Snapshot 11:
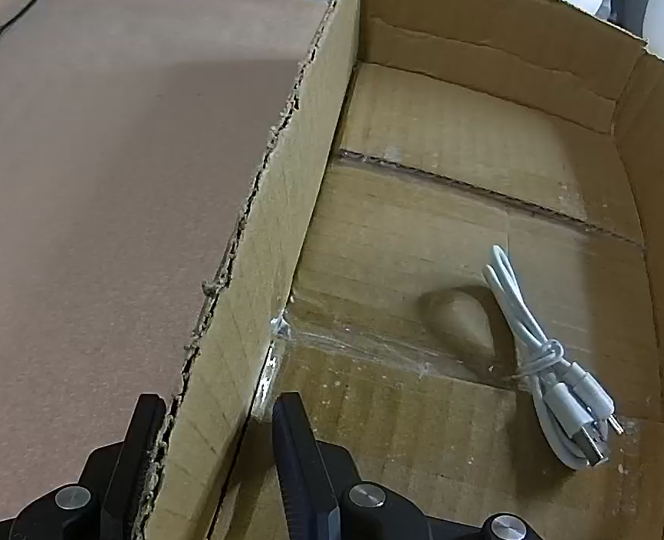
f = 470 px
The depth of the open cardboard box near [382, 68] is 9.1 inches.
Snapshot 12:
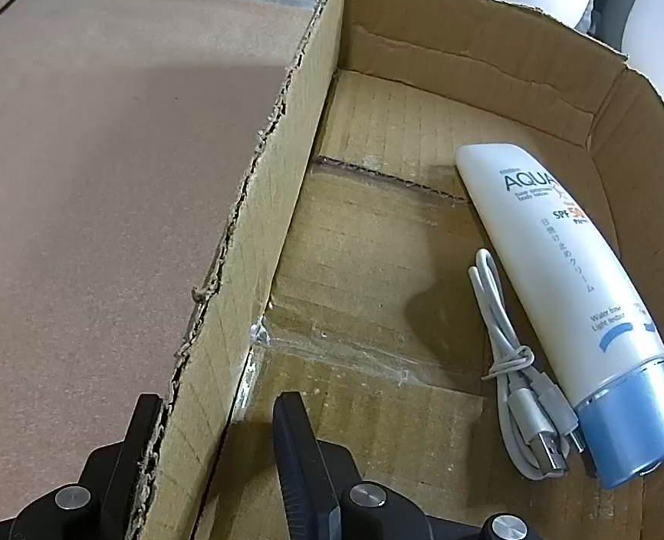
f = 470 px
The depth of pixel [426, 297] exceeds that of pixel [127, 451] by 3.2 inches.
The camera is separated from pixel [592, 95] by 8.7 inches.
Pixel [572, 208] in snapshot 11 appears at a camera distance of 7.6 inches.
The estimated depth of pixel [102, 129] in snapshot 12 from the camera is 7.4 inches.
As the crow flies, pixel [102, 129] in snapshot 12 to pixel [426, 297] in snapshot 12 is 6.1 inches.
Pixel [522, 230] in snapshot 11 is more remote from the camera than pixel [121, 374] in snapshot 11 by 1.9 inches.
